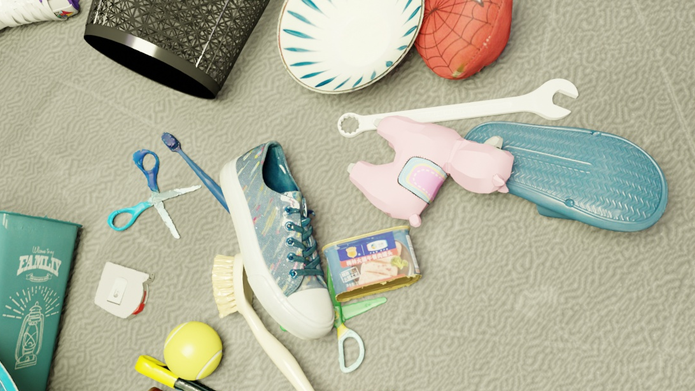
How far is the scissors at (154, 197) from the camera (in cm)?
73.3
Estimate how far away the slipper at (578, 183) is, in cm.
63.0
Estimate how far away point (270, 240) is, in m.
0.60
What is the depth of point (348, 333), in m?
0.66
